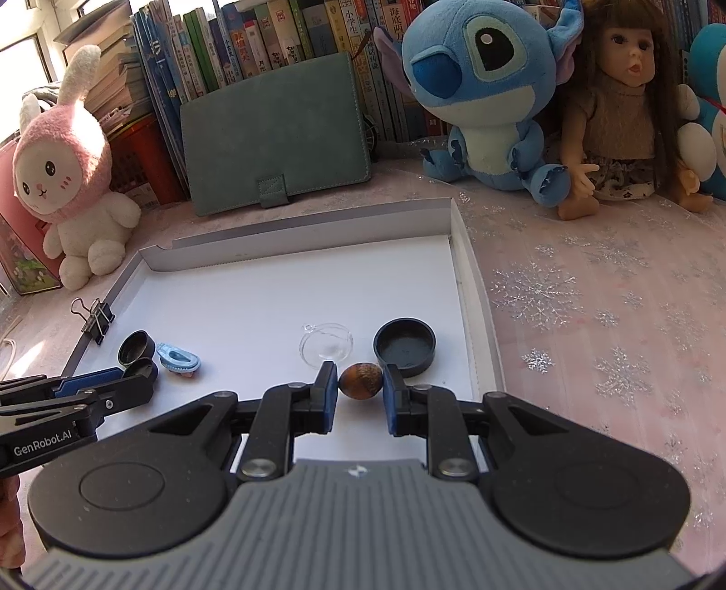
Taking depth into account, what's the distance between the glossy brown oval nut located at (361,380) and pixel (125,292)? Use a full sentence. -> Taking depth into account, the glossy brown oval nut located at (361,380) and pixel (125,292) are 10.1 in apart.
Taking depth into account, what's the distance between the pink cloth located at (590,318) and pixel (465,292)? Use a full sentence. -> Taking depth into account, the pink cloth located at (590,318) and pixel (465,292) are 3.4 in apart.
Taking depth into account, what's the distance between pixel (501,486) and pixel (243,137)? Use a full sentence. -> Taking depth into account, pixel (501,486) and pixel (243,137) are 14.9 in apart.
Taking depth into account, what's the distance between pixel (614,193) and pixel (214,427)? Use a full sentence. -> Taking depth into account, pixel (614,193) and pixel (214,427) are 13.9 in apart.
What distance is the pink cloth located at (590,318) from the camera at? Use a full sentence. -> Measured from the camera, the pink cloth located at (590,318) is 7.0 in away.
